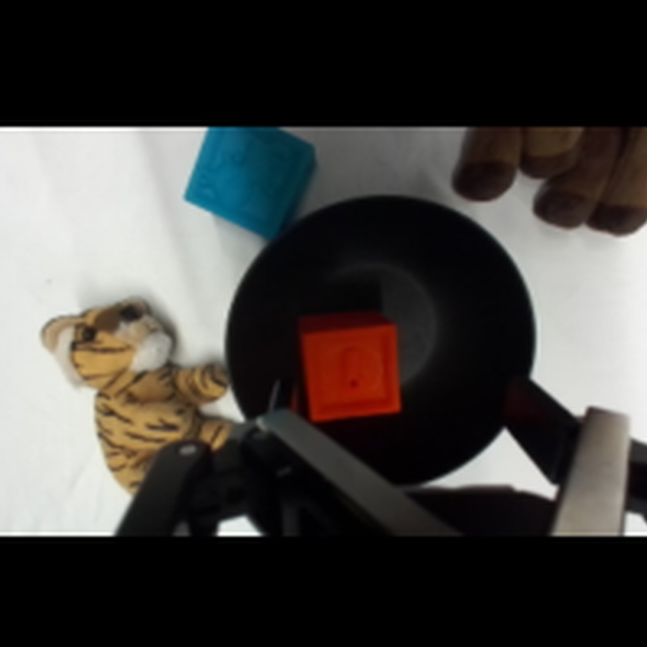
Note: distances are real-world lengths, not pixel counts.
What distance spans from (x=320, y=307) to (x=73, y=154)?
7.63 inches

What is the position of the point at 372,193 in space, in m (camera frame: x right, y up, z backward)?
(0.032, 0.086, -0.264)

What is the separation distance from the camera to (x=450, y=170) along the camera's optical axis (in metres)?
0.259

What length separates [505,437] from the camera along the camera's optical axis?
0.295 meters

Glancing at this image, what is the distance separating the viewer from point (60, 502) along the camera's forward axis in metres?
0.321

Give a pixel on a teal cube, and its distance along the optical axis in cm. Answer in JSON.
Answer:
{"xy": [251, 180], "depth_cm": 21.7}

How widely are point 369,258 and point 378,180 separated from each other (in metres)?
0.051

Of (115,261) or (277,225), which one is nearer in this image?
(277,225)

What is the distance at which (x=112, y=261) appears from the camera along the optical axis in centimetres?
28.0

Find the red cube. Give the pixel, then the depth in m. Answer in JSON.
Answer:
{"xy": [349, 372], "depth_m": 0.199}

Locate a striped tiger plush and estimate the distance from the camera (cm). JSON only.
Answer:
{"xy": [128, 391], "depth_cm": 25.2}

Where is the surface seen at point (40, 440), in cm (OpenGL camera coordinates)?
(-22.5, -9.4, -31.0)

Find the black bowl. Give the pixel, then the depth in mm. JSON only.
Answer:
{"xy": [447, 277], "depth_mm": 259}

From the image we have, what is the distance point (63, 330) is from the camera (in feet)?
0.790

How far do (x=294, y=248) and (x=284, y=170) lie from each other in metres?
0.044

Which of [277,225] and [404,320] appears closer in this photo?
[277,225]

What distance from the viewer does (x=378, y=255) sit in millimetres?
267

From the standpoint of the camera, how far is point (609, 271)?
26.7cm

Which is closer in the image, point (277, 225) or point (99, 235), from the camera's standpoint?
point (277, 225)

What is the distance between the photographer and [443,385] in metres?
0.274

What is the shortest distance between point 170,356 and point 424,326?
0.187 meters
